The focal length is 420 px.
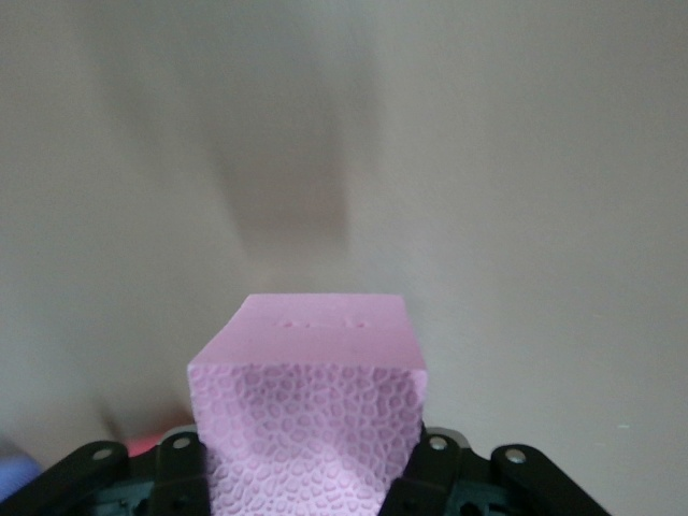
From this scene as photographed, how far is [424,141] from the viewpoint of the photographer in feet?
0.766

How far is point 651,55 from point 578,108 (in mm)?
43

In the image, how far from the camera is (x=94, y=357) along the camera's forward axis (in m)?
0.279

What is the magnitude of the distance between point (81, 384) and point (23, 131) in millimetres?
168

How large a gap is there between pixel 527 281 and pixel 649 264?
0.079m

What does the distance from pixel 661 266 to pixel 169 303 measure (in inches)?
12.43

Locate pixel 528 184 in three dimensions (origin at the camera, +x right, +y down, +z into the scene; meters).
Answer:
(0.106, -0.046, 0.243)

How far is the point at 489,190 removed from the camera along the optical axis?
24.4 cm

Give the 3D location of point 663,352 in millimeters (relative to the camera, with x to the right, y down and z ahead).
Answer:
(220, 62, 287)

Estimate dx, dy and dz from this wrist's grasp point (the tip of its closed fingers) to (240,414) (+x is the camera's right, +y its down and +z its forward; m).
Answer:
(-0.018, -0.023, -0.056)

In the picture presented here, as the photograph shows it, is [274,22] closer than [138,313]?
Yes

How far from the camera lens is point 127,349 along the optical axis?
278 mm

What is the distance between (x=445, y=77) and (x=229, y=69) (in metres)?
0.115

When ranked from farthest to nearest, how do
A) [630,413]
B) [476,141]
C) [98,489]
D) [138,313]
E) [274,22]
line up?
1. [630,413]
2. [138,313]
3. [476,141]
4. [274,22]
5. [98,489]

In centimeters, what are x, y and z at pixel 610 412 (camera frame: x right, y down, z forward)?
(19.4, 11.1, 30.5)

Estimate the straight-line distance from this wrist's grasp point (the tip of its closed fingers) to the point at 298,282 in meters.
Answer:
0.112

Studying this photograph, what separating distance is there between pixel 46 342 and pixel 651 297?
401mm

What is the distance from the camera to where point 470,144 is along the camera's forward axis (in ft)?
0.770

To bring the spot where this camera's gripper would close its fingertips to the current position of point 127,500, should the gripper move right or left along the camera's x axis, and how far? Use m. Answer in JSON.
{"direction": "left", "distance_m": 0.045}

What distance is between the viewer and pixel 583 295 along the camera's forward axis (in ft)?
0.885

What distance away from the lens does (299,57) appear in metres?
0.217

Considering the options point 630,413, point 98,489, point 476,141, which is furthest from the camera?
point 630,413

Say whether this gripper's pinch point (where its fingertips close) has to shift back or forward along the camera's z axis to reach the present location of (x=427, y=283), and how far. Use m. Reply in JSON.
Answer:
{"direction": "forward", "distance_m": 0.100}

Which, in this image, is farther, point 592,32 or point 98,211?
point 98,211

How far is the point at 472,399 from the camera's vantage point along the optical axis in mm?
297

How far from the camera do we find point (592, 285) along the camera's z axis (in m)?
0.267

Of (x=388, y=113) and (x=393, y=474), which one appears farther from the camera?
(x=388, y=113)
